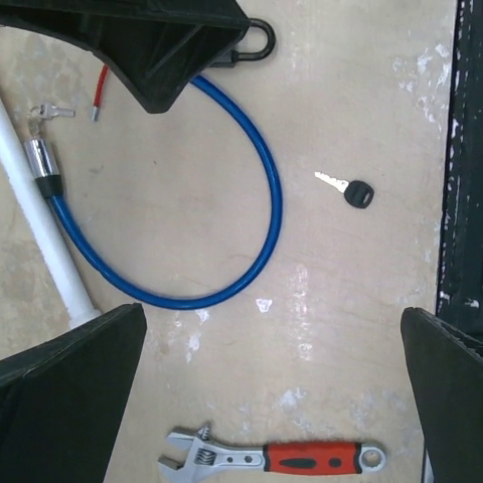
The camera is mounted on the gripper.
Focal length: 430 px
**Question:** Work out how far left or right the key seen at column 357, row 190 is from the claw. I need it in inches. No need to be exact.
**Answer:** right by 3

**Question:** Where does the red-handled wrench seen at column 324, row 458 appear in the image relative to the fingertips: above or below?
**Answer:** below

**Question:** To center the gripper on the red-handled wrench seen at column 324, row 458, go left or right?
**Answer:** right

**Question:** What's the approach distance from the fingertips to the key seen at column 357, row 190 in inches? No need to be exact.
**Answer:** 10

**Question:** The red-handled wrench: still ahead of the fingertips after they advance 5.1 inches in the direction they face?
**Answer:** nope

